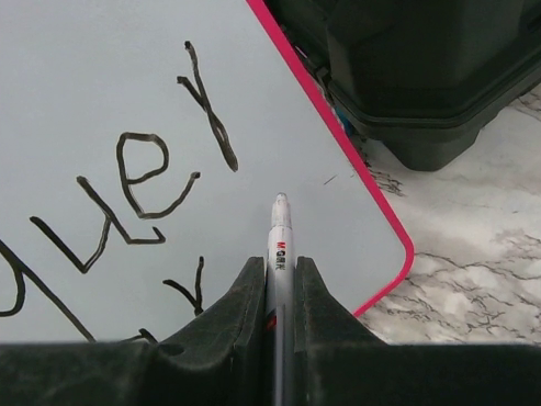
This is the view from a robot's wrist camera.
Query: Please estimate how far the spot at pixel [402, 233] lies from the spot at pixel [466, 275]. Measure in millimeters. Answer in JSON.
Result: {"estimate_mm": 69}
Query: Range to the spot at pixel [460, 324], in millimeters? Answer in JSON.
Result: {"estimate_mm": 284}
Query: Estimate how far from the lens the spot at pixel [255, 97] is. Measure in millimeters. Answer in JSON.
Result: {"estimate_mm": 205}
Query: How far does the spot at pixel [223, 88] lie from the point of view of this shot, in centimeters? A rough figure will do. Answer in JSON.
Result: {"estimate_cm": 20}
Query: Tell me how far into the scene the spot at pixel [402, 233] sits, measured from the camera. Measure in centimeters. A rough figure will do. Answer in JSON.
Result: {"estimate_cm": 27}
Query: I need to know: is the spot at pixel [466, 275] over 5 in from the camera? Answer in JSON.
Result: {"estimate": true}
